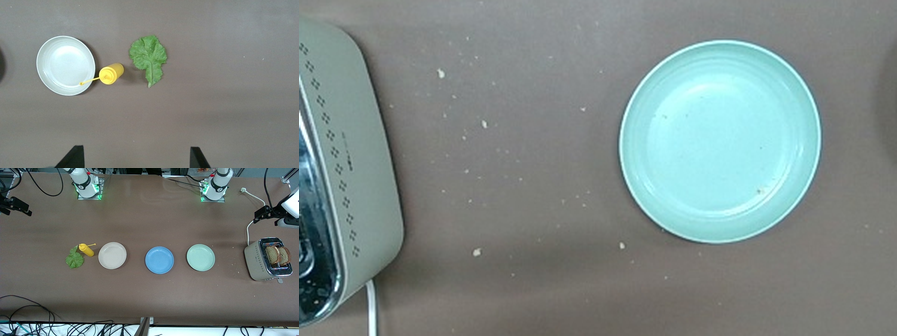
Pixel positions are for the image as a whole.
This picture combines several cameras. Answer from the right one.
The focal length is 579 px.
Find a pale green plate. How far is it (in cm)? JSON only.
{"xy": [721, 142], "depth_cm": 57.6}
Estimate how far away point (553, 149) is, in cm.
58.4
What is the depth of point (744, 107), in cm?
56.9
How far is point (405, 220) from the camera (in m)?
0.594
